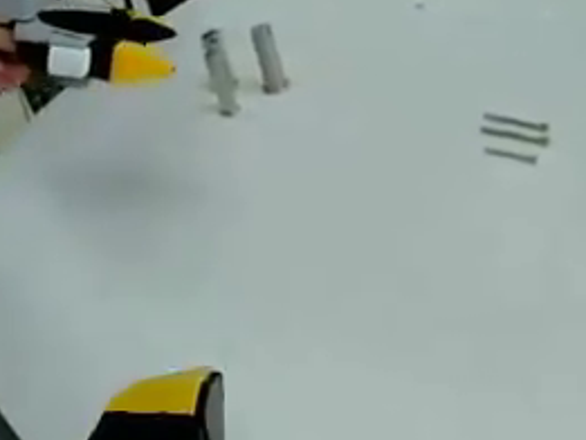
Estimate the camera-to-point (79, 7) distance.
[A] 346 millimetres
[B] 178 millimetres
[A] 346 millimetres
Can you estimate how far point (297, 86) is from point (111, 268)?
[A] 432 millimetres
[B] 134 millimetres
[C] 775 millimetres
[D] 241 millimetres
[D] 241 millimetres
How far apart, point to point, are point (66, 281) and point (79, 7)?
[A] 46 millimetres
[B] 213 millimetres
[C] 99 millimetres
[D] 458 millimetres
[B] 213 millimetres
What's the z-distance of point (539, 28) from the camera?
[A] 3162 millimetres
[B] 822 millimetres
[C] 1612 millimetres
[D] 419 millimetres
[D] 419 millimetres
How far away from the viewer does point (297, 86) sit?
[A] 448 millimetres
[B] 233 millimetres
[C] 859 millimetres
[A] 448 millimetres
